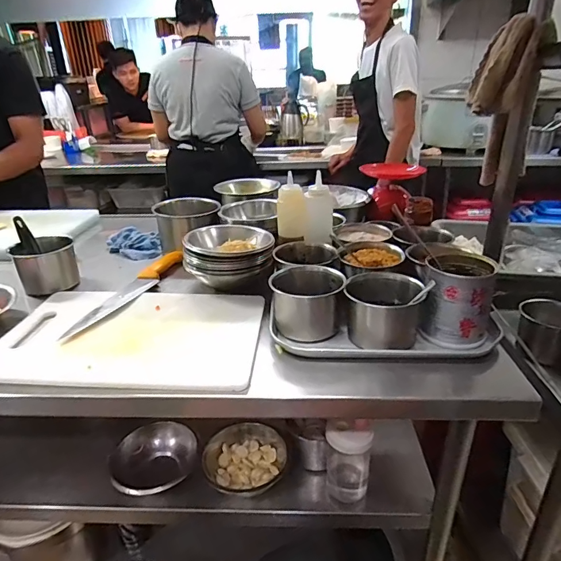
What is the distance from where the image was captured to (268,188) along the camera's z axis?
3.821 feet

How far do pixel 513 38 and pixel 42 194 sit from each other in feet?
4.62

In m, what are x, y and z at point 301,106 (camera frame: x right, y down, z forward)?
(0.124, -1.030, 2.469)

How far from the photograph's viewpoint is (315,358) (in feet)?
2.04

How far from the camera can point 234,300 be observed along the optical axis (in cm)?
77.0

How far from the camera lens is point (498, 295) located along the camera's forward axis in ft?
3.28

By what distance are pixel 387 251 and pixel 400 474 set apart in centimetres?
49.7

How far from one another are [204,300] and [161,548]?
2.353 feet

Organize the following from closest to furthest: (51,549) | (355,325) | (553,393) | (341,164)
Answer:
(355,325), (553,393), (51,549), (341,164)

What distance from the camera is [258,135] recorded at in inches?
73.50

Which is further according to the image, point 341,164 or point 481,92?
point 341,164

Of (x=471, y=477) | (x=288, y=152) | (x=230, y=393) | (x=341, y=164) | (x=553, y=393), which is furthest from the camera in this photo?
(x=288, y=152)

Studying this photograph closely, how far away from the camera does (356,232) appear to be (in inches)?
35.51

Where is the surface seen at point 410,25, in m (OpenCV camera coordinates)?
(0.701, -1.381, 2.260)

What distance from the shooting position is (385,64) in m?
1.57

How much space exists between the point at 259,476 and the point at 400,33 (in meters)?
1.54

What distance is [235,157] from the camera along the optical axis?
5.929 feet

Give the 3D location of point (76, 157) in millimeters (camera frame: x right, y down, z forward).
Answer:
(-1211, -727, 2479)

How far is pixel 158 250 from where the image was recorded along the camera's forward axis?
100.1 centimetres

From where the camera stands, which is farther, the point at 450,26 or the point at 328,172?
the point at 450,26

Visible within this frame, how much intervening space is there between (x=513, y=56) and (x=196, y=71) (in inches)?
47.59

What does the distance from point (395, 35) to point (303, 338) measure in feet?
4.53

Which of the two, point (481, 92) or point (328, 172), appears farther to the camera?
point (328, 172)
